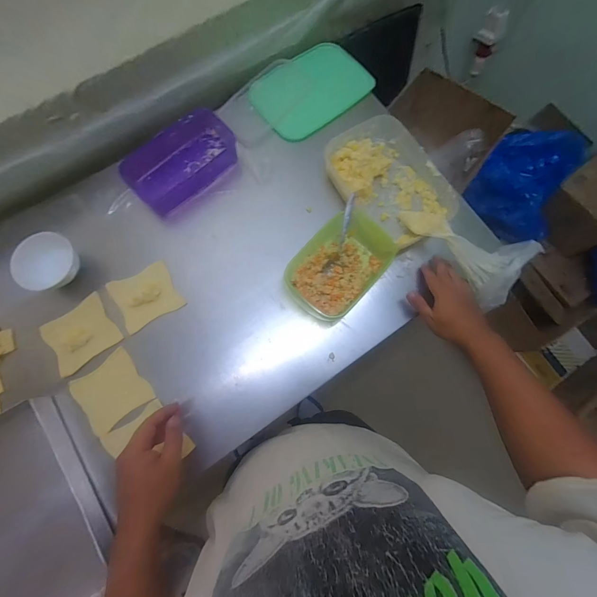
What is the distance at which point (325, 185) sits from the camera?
60.0 cm

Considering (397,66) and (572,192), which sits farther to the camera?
(572,192)

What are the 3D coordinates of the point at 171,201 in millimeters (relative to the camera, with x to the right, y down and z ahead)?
(-251, -192, 577)

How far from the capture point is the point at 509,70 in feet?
4.706

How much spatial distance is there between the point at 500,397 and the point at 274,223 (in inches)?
19.02

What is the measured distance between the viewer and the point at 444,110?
823 mm

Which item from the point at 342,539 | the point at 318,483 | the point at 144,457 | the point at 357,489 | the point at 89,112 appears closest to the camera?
the point at 342,539

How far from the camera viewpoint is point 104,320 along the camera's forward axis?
1.731 feet

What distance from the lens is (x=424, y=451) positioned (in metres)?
0.656

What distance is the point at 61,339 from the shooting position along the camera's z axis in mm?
509

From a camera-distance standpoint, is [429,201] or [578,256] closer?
[429,201]

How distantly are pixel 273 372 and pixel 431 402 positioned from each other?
39.4 cm

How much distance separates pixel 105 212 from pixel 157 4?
1.165ft

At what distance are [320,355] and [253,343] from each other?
12.4cm

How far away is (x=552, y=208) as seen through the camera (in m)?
1.123

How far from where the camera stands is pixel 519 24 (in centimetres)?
133.5

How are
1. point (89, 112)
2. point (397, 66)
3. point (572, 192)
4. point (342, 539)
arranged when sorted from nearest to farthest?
point (342, 539), point (89, 112), point (397, 66), point (572, 192)

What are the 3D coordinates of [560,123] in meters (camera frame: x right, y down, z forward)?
(1.173, -0.782, 1.304)

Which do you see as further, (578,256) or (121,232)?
(578,256)

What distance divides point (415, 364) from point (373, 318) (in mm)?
243

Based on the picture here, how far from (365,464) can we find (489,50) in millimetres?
1451

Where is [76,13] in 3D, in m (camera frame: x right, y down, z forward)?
(-0.329, -0.424, 0.433)

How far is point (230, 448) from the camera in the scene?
489 millimetres
